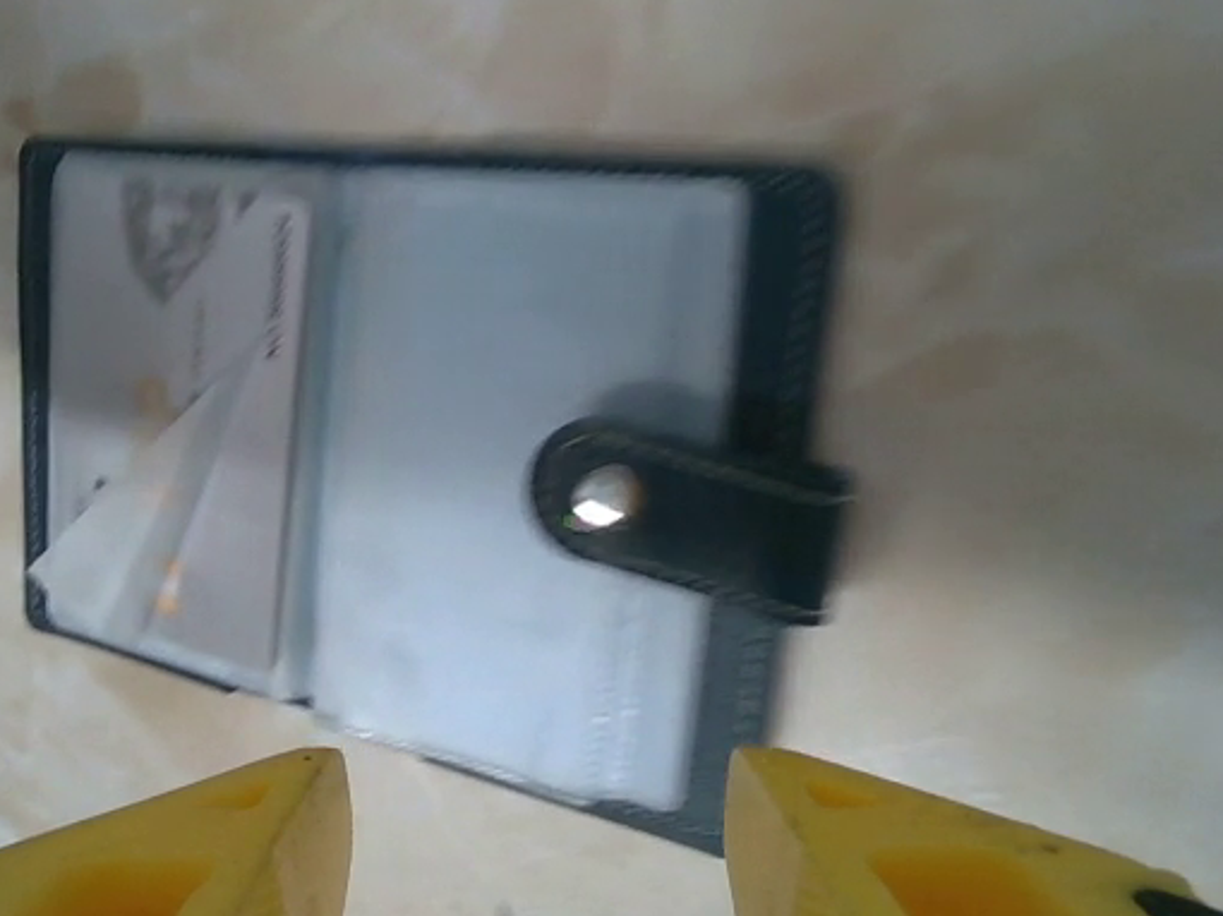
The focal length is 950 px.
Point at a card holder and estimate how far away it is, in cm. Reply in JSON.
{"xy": [528, 341], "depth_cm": 15.5}
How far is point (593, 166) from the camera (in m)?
0.15
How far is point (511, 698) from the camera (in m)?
0.16
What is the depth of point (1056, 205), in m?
0.12
